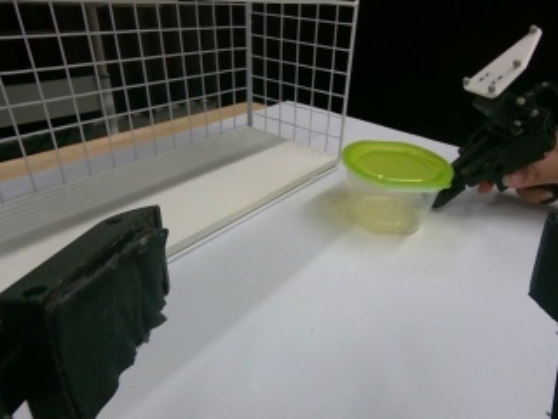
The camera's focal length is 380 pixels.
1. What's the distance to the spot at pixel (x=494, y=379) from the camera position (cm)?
22 centimetres
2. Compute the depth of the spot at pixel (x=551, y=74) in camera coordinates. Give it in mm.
567 millimetres
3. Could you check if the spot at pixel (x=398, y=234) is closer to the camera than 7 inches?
no
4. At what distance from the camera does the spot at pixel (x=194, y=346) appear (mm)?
241 millimetres
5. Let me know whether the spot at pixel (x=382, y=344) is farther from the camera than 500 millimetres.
no
